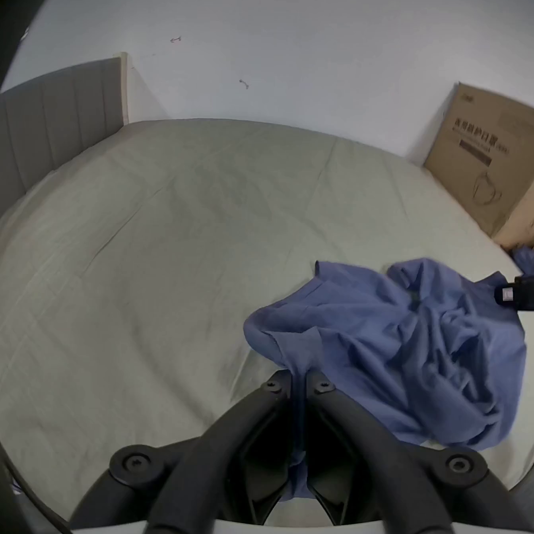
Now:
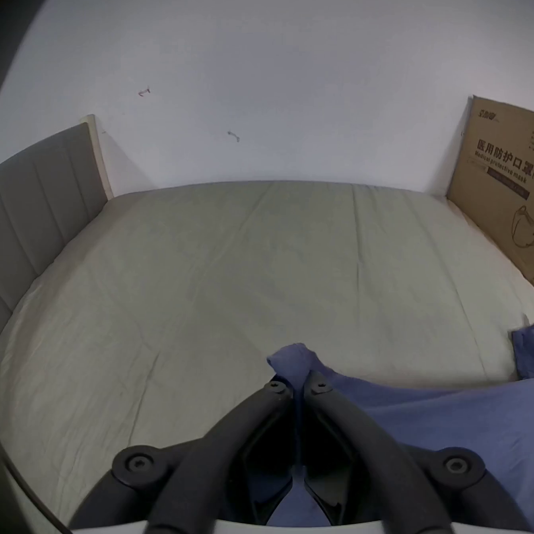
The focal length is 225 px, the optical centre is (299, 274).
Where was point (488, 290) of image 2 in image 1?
[437, 216]
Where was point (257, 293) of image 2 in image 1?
[243, 170]
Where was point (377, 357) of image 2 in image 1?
[323, 212]
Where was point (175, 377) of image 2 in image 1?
[170, 201]
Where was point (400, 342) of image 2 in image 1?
[344, 211]
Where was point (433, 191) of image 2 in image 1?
[412, 158]
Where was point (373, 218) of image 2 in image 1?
[347, 156]
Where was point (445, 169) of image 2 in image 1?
[425, 142]
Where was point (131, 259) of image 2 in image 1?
[147, 151]
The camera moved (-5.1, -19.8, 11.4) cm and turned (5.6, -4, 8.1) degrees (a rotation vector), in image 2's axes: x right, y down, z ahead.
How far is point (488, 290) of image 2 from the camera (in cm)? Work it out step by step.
In image 1: (437, 216)
Lens distortion: too large to triangulate
Estimated depth ≈ 40.6 cm
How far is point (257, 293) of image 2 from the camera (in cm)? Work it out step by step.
In image 1: (243, 170)
Lens distortion: too large to triangulate
Estimated depth ≈ 36.9 cm
